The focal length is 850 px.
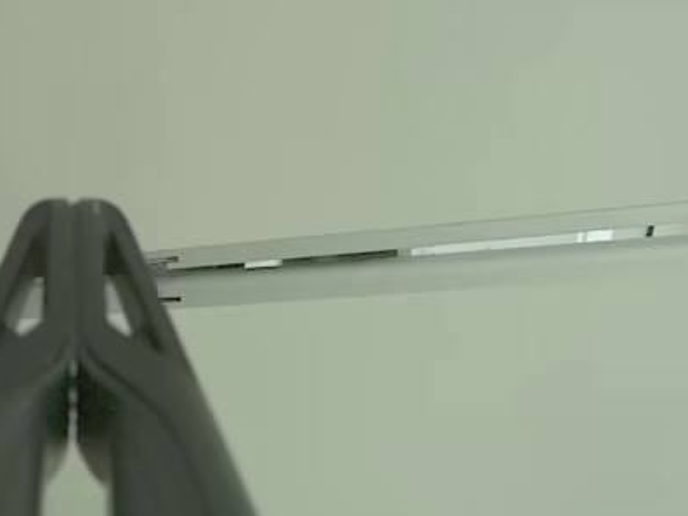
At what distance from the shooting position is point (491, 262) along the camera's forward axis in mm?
974

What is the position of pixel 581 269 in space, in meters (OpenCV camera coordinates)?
(0.231, 0.008, 0.998)

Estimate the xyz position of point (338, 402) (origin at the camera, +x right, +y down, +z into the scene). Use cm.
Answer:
(-0.9, 17.0, 107.5)

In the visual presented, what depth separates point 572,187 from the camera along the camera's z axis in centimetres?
93.3

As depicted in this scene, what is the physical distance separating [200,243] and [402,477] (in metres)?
0.454

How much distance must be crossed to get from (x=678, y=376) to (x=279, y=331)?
44.7 centimetres

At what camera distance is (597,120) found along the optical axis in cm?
88.3

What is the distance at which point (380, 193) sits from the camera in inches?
35.33

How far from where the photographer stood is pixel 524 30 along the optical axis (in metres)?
0.807

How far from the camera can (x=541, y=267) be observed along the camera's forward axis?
0.984m

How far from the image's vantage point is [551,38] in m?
0.817

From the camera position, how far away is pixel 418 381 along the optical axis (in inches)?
42.18

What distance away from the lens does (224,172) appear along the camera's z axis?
847 millimetres

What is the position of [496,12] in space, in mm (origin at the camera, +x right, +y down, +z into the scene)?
(126, -211, 791)
